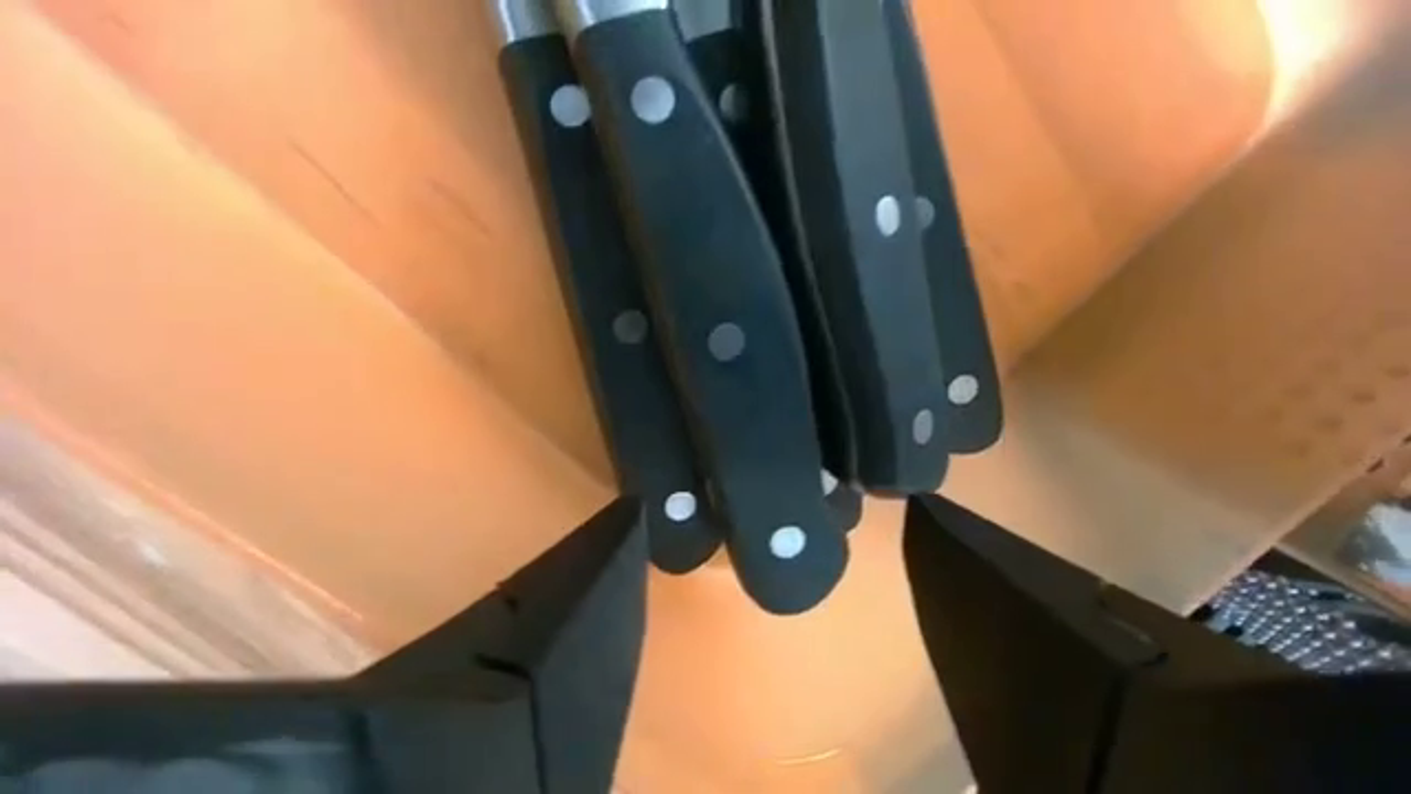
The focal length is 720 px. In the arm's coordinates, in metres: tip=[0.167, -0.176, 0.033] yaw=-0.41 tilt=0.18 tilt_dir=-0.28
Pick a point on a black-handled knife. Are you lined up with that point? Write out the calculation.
Black-handled knife: pixel (834, 95)
Going straight down, the gripper lands at: (770, 488)
Error right in the picture ≈ 0.007 m
Error up in the picture ≈ 0.061 m
Picture right, in the arm's axes = (cos(yaw), sin(yaw)) = (cos(-0.41), sin(-0.41)) = (0.917, -0.399)
Picture up, in the arm's axes = (-sin(yaw), cos(yaw)) = (0.399, 0.917)
Move = error right * picture right + error up * picture up = 0.007 * (0.917, -0.399) + 0.061 * (0.399, 0.917) = (0.031, 0.053) m
Target = tip + move = (0.167, -0.176) + (0.031, 0.053) = (0.198, -0.123) m
Distance to move = sqrt(0.031^2 + 0.053^2) = 0.061 m
Lined up (within 0.02 m)? 0.061 >= 0.02, so no
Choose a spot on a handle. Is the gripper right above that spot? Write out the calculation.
Handle: pixel (697, 232)
Going straight down, the gripper lands at: (770, 488)
Error right in the picture ≈ -0.012 m
Error up in the picture ≈ 0.042 m
Picture right, in the arm's axes = (cos(yaw), sin(yaw)) = (cos(-0.41), sin(-0.41)) = (0.917, -0.399)
Picture up, in the arm's axes = (-sin(yaw), cos(yaw)) = (0.399, 0.917)
Move = error right * picture right + error up * picture up = -0.012 * (0.917, -0.399) + 0.042 * (0.399, 0.917) = (0.006, 0.043) m
Target = tip + move = (0.167, -0.176) + (0.006, 0.043) = (0.173, -0.133) m
Distance to move = sqrt(0.006^2 + 0.043^2) = 0.043 m
Lined up (within 0.02 m)? 0.043 >= 0.02, so no
